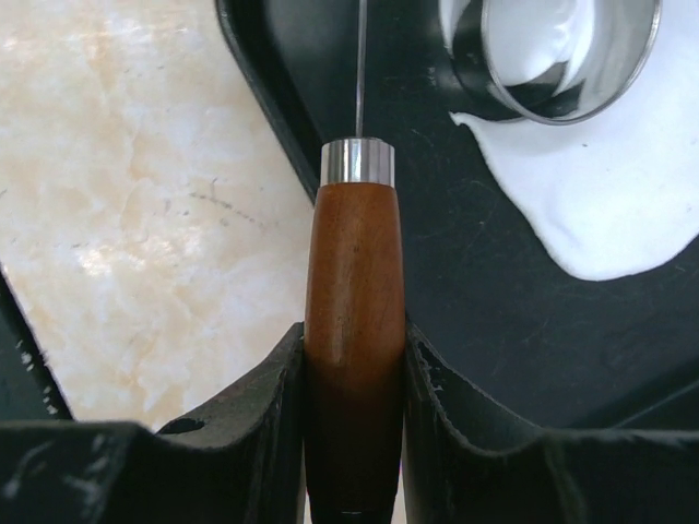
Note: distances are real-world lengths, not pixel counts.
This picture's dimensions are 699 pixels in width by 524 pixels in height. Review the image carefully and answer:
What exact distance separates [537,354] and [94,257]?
0.230 meters

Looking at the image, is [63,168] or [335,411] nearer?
[335,411]

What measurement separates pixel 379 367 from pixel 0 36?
0.178 metres

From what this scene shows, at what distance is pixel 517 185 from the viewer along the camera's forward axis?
0.218 meters

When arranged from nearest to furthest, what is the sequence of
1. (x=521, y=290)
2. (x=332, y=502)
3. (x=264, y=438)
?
1. (x=264, y=438)
2. (x=332, y=502)
3. (x=521, y=290)

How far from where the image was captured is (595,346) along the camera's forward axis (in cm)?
26.7

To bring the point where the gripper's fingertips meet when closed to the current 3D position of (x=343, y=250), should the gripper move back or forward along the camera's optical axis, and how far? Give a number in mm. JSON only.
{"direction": "back", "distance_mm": 38}

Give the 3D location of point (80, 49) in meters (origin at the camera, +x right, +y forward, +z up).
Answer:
(-0.099, 0.177, 0.078)

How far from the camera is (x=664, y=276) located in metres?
0.256

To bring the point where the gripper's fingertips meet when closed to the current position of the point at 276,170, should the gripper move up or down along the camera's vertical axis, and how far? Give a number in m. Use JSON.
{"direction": "up", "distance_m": 0.061}

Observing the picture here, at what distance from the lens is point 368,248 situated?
11.1cm

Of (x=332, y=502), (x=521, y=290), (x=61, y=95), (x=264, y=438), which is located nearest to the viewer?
(x=264, y=438)

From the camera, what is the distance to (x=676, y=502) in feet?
0.098

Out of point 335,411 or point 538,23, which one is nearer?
point 335,411

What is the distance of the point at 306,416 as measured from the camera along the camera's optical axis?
0.103 metres

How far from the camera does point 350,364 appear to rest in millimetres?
107

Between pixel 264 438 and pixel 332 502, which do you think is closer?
pixel 264 438

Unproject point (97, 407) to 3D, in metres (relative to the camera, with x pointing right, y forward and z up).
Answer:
(-0.122, 0.233, -0.071)

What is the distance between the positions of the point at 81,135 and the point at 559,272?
23.0 centimetres

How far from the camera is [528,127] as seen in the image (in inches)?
8.26

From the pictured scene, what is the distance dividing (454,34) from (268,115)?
8.4 cm

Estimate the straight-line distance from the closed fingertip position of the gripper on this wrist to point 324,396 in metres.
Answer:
0.043

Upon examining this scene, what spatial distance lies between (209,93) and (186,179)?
0.036 meters

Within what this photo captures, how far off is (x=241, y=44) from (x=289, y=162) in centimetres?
4.8

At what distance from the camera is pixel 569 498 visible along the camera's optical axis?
0.103 feet

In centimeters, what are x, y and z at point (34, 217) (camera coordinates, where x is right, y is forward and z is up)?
(-12.8, 19.6, 1.8)

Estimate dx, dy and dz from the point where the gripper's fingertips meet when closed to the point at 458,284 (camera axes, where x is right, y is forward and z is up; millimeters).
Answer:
(53, 89, 10)
